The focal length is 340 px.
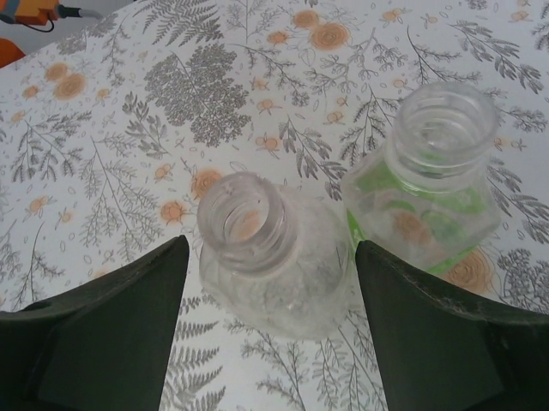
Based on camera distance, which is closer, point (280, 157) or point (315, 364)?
point (315, 364)

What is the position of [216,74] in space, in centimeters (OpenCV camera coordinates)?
(-6.4, -13.8, 35.9)

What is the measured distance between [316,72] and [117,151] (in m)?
0.215

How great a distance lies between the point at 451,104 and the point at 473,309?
0.218 ft

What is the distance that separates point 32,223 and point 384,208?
33.0 centimetres

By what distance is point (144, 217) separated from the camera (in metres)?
0.298

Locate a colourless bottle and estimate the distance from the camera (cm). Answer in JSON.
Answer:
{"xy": [274, 248], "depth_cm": 10.7}

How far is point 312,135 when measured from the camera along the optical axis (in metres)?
0.301

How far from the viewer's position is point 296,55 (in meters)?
0.349

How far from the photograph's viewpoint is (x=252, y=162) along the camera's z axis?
301 mm

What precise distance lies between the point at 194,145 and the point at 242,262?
0.778 feet

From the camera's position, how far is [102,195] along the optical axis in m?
0.317

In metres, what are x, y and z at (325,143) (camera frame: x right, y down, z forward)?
(0.043, -0.053, 0.295)

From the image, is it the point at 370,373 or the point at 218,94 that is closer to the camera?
the point at 370,373

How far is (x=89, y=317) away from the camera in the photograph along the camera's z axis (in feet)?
0.233

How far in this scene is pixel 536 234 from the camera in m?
0.231

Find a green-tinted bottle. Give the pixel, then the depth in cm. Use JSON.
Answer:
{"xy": [425, 188], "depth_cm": 11.7}

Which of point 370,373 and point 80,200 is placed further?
point 80,200

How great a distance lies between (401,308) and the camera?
0.320 feet
